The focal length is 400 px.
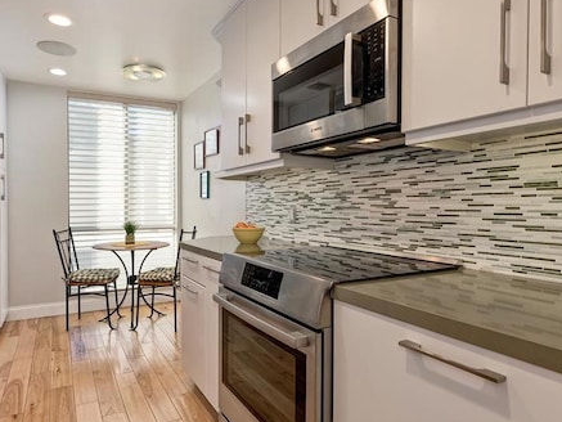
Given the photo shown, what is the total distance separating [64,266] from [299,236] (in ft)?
8.55

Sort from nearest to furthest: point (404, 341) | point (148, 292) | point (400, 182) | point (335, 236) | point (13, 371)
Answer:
point (404, 341) → point (400, 182) → point (335, 236) → point (13, 371) → point (148, 292)

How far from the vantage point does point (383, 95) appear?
1.35 metres

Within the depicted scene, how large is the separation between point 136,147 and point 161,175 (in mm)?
424

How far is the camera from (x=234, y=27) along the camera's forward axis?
2.47 metres

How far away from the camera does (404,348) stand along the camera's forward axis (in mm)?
959

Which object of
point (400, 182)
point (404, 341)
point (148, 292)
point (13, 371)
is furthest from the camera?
point (148, 292)

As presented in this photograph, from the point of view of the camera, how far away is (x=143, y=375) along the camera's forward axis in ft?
8.76

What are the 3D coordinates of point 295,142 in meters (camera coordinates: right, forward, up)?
(0.06, 1.81, 0.31)

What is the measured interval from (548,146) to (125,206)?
4.22 metres

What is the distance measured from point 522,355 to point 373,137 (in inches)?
38.3

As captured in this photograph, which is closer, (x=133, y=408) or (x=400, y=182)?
(x=400, y=182)

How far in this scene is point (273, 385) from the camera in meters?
1.42

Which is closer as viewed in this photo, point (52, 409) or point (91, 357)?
point (52, 409)

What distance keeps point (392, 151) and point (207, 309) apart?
1.22 m

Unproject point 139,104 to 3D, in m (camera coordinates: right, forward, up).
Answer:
(-1.65, 4.57, 1.23)

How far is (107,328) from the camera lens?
3.67m

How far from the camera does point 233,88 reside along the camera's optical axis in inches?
97.8

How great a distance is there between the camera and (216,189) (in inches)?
148

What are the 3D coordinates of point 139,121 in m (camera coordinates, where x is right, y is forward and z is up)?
(-1.66, 4.60, 1.04)

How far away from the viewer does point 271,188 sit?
2751mm

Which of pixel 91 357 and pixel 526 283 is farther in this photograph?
pixel 91 357

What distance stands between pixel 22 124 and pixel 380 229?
385 cm
